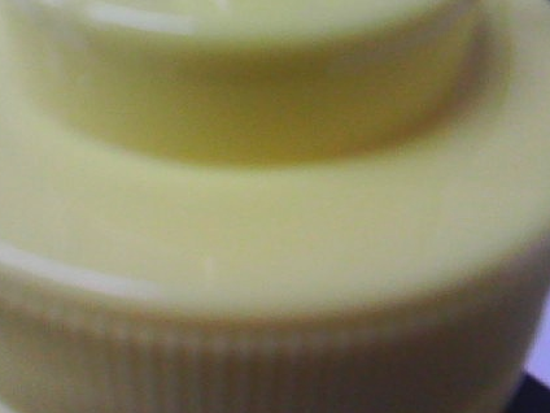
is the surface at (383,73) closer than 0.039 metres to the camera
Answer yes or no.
no

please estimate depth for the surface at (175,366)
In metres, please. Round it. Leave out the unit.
0.05

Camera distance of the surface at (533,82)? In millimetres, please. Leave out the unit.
129

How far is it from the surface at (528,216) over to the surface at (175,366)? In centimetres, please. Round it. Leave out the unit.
7

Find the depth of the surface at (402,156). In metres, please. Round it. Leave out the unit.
0.06

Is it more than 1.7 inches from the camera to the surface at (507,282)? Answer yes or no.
yes

